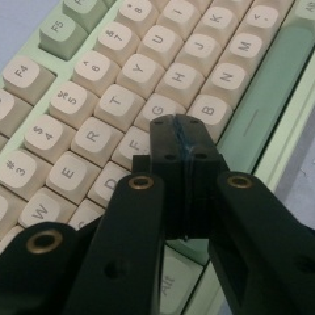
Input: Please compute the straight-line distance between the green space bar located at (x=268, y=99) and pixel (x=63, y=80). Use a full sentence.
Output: A straight line from the green space bar located at (x=268, y=99) to pixel (x=63, y=80) would be 9.5 centimetres long.
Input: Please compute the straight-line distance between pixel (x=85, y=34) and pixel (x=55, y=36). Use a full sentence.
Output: A straight line from pixel (x=85, y=34) to pixel (x=55, y=36) would be 1.5 centimetres long.
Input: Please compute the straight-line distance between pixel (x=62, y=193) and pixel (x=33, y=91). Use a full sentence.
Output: A straight line from pixel (x=62, y=193) to pixel (x=33, y=91) would be 5.1 centimetres long.
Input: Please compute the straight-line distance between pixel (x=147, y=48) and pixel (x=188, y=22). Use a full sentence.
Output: A straight line from pixel (x=147, y=48) to pixel (x=188, y=22) would be 2.5 centimetres long.
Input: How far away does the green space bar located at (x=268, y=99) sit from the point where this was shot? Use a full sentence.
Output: Measured from the camera, the green space bar located at (x=268, y=99) is 12.1 centimetres away.
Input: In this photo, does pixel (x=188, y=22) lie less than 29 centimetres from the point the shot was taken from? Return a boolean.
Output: True
